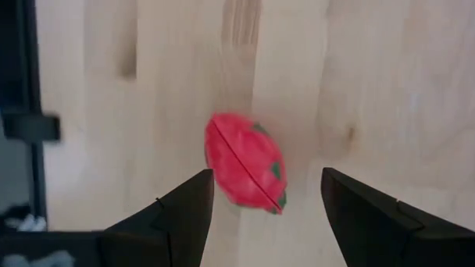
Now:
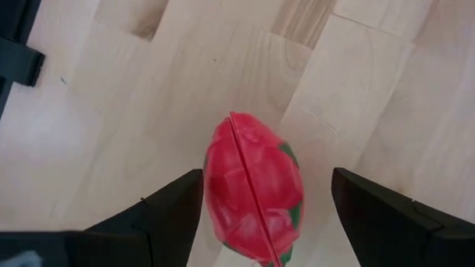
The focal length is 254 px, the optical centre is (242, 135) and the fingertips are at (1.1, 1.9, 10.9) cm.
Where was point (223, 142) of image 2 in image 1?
[213, 139]
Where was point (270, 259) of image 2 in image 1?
[271, 205]
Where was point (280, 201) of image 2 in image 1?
[262, 164]
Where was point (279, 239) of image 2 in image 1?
[272, 191]
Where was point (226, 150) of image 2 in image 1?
[217, 143]
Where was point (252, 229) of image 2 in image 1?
[252, 189]
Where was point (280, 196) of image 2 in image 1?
[262, 162]
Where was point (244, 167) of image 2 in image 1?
[232, 151]
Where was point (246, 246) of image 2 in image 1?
[251, 201]
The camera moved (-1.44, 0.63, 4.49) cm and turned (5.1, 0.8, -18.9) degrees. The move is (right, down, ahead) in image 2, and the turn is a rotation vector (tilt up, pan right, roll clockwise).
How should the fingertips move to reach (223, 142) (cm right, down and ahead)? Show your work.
Match in image 1: (213, 139)
Lens distortion: small
Without the rotation = (213, 139) rotated by (-5.1, -0.8, 18.9) degrees = (206, 151)
Parallax in x = 206 - 223 = -17 px
Pixels from centre = 206 - 242 = -36 px
Depth = (focal length · move right - pixels from centre · move ahead) / parallax = (254 · (-1.44) - (-36) · 4.49) / (-17) = (-365.76 - (-161.64)) / (-17) = -204.12 / (-17) = 12.0 cm
Right of the camera = (x - centre x) · depth / focal length = (223 - 242) · 12.0 / 254 = -0.9 cm
Down from the camera = (y - centre y) · depth / focal length = (142 - 135) · 12.0 / 254 = 0.3 cm
Offset = (right, down, depth) - fingertips = (-0.9, 0.3, 12.0) - (1.1, 1.9, 10.9) = (-2.0, -1.6, 1.1) cm
If I closed now, would that point be between the fingertips? no
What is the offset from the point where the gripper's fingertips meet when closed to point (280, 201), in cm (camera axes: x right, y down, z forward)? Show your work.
Match in image 1: (262, 164)
Lens distortion: small
Without the rotation = (262, 164) rotated by (-5.1, -0.8, 18.9) degrees = (244, 191)
Parallax in x = 244 - 280 = -36 px
Pixels from centre = 244 - 242 = 2 px
Depth = (focal length · move right - pixels from centre · move ahead) / parallax = (254 · (-1.44) - 2 · 4.49) / (-36) = (-365.76 - 8.98) / (-36) = -374.74 / (-36) = 10.4 cm
Right of the camera = (x - centre x) · depth / focal length = (280 - 242) · 10.4 / 254 = 1.6 cm
Down from the camera = (y - centre y) · depth / focal length = (201 - 135) · 10.4 / 254 = 2.7 cm
Offset = (right, down, depth) - fingertips = (1.6, 2.7, 10.4) - (1.1, 1.9, 10.9) = (0.5, 0.8, -0.5) cm
If I closed now, would that point be between the fingertips? yes
